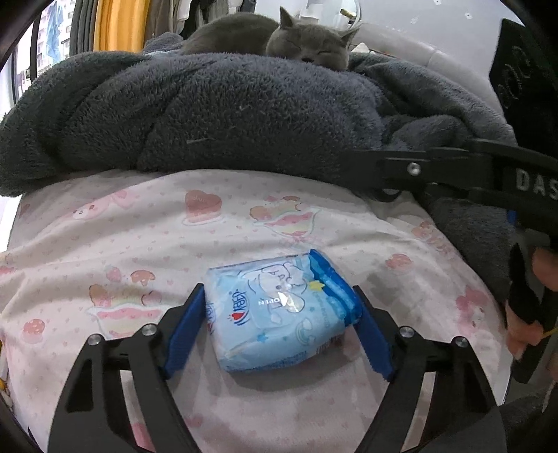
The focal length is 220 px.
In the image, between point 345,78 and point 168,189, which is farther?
point 345,78

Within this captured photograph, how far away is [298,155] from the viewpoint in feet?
0.597

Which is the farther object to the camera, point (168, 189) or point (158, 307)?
point (168, 189)

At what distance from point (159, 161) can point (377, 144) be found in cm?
21.8

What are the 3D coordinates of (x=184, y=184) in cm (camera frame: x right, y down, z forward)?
(-7.5, -3.8, 16.0)

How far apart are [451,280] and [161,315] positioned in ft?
0.788

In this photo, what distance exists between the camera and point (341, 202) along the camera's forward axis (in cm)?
19.9

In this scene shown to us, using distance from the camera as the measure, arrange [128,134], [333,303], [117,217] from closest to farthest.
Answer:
[333,303] < [117,217] < [128,134]

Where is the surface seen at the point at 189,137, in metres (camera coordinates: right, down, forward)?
(-0.074, -0.079, 0.160)

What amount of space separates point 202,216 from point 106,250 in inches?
3.08

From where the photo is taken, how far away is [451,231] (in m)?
0.191

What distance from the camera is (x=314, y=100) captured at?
0.162 meters

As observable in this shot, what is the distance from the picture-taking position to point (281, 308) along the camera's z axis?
0.090 metres

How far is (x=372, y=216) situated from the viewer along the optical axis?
0.202 m

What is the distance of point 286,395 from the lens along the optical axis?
82 mm

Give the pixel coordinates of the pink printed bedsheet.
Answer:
(140, 237)

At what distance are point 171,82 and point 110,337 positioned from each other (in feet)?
0.652

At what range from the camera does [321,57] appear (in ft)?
0.628
